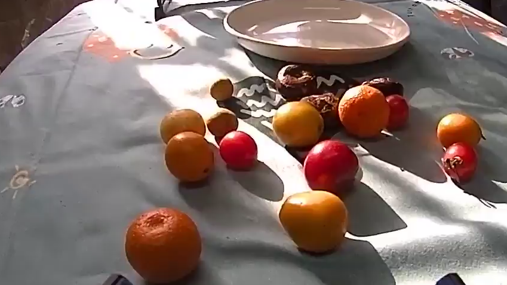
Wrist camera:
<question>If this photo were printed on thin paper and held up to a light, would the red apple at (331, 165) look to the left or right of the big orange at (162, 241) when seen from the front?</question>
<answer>right</answer>
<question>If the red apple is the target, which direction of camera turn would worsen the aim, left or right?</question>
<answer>left</answer>
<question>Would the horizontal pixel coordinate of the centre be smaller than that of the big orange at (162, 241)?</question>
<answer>no</answer>
